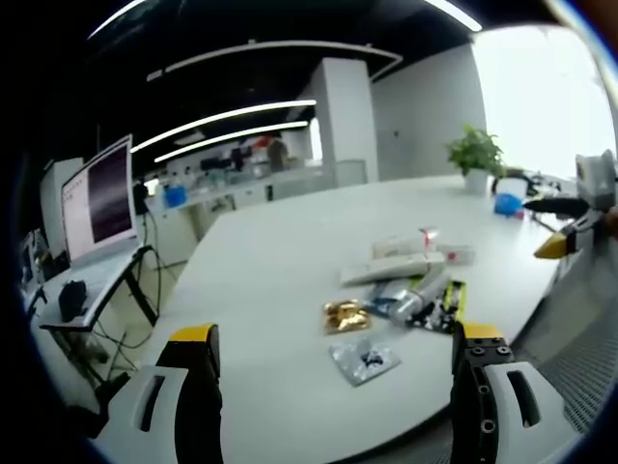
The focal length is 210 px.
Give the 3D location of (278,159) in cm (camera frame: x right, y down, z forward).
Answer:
(-98.3, -151.7, 368.3)

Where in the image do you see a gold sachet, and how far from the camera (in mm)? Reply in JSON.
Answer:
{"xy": [346, 315], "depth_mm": 276}

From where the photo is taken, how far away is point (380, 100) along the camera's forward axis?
2853mm

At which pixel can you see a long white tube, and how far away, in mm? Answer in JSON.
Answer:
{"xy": [394, 268], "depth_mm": 333}

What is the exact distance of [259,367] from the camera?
0.666 feet

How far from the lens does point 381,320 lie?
0.259m

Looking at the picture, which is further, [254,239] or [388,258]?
[254,239]

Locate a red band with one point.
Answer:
(422, 241)

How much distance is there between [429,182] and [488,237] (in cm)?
89.8

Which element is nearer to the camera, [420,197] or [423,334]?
[423,334]

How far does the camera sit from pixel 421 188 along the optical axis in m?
1.022

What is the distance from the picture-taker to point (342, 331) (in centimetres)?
25.1

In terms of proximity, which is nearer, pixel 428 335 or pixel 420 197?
pixel 428 335

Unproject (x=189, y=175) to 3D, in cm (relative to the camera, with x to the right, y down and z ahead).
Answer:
(-348.5, -157.2, 407.6)

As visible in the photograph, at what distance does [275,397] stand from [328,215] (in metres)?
0.632

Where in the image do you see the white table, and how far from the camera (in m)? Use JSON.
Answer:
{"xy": [290, 242], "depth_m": 0.553}

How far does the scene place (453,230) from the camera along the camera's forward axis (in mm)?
488

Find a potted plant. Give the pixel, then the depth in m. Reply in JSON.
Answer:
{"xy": [475, 155], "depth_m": 0.767}

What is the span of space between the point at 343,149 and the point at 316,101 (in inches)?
38.35

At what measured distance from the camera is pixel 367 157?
110.29 inches

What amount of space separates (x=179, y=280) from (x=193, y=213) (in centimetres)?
261.3

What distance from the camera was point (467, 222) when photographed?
522mm

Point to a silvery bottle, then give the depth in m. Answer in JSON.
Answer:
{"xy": [413, 302], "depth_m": 0.241}
